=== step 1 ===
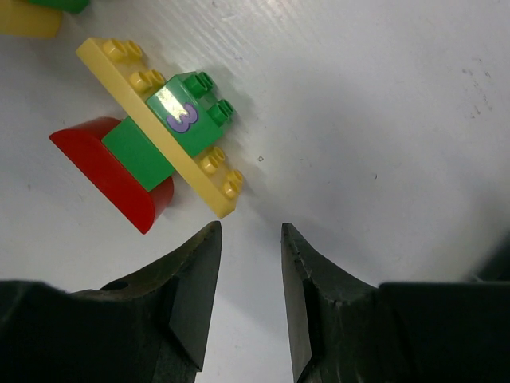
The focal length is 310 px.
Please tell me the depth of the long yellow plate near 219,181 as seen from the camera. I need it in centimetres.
15.2
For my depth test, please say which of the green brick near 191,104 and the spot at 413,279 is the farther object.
spot at 413,279
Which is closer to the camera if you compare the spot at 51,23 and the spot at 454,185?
spot at 51,23
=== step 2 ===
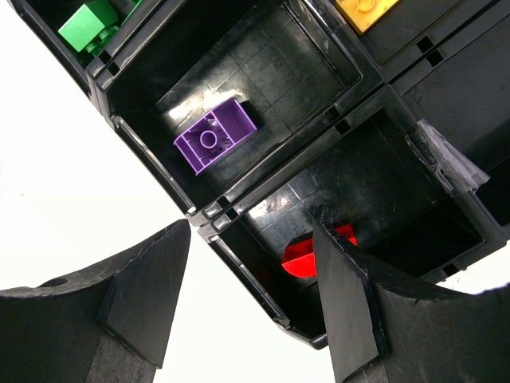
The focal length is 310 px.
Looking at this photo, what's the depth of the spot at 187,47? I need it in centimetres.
23.6
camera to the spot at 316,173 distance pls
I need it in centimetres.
27.1
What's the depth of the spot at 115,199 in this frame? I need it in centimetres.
30.7
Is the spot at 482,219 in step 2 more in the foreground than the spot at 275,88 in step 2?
Yes
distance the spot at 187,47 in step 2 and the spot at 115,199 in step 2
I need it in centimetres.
16.3
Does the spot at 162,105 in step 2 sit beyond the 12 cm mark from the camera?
Yes
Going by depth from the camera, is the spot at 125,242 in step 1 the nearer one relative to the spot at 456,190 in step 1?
No
